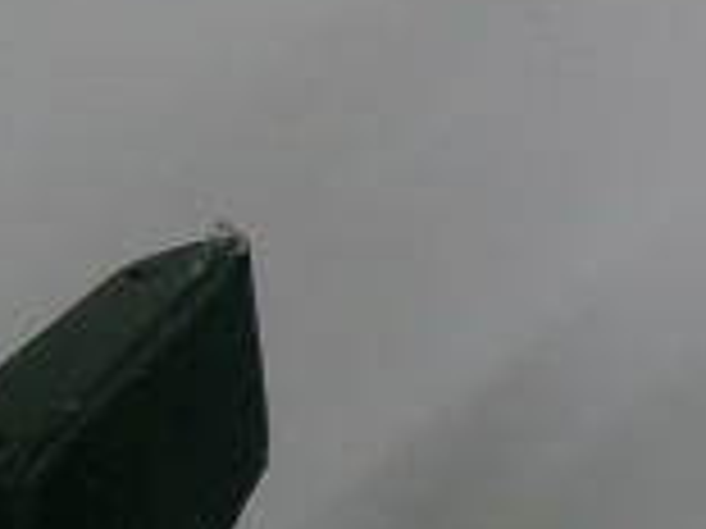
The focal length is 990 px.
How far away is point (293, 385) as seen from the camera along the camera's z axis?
5.76 inches

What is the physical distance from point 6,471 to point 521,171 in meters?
0.101

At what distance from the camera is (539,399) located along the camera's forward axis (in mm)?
136

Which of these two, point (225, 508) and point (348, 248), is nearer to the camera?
point (225, 508)

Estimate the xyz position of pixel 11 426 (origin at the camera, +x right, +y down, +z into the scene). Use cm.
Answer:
(-2.1, 1.0, 7.1)

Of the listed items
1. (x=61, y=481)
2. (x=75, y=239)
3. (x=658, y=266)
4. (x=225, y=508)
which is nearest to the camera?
(x=61, y=481)

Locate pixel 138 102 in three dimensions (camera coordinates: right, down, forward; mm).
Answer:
(-34, -27, 176)

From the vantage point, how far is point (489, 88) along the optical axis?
0.525ft

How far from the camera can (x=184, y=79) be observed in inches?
6.91

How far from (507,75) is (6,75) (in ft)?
0.283

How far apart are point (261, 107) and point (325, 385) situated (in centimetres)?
5.0

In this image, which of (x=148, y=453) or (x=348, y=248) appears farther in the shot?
(x=348, y=248)

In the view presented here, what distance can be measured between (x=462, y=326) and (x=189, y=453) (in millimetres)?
65

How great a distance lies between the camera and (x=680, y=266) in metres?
0.138

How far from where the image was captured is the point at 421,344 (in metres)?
0.144

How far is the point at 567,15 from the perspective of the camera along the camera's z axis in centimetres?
16.3

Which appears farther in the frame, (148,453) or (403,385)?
(403,385)

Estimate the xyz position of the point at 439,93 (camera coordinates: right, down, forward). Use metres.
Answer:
(0.014, -0.028, 0.162)

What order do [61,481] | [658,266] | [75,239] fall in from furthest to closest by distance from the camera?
[75,239] → [658,266] → [61,481]

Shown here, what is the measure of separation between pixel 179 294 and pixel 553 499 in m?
0.065

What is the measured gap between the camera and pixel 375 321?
0.483 feet

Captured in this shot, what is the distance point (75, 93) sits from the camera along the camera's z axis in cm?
17.9

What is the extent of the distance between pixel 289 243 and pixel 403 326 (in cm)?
2.3
